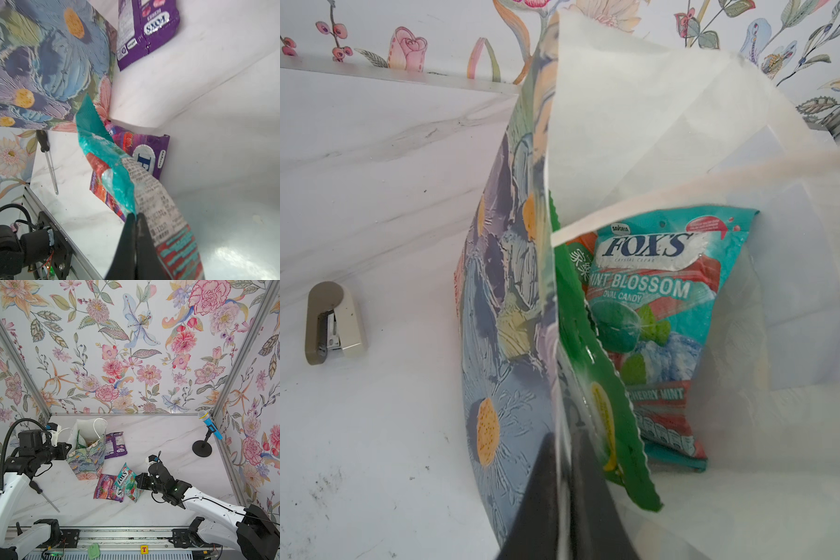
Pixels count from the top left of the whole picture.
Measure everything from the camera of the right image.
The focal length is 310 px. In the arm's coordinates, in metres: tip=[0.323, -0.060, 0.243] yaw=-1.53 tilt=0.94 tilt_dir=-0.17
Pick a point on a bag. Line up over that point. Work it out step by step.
Bag: pixel (681, 122)
Where the gripper would land: (497, 439)
Offset right in the image ≈ 0.070 m
Offset up in the image ≈ 0.152 m
Image right, in the arm's axes = (cos(yaw), sin(yaw)) = (cos(-1.53), sin(-1.53)) = (0.041, -0.999)
Image up, in the arm's axes = (-sin(yaw), cos(yaw)) = (0.999, 0.041)
Move = offset right * image right + offset up * image up = 0.070 * (0.041, -0.999) + 0.152 * (0.999, 0.041) = (0.155, -0.064) m
Target = tip + move = (0.323, -0.060) + (0.155, -0.064) = (0.478, -0.124) m
Length of the move = sqrt(0.155^2 + (-0.064)^2) = 0.168 m
Lined up before the move (within 0.02 m)? 0.168 >= 0.02, so no
